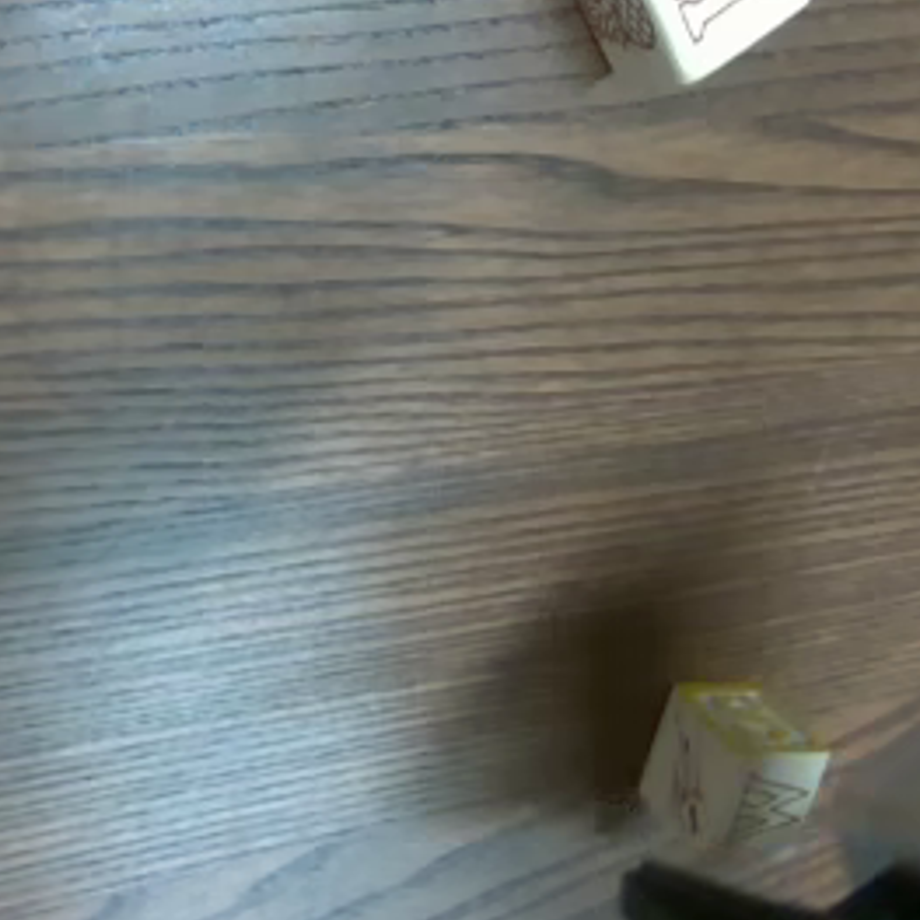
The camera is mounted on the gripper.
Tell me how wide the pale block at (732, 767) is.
39 mm
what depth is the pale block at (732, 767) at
270 mm
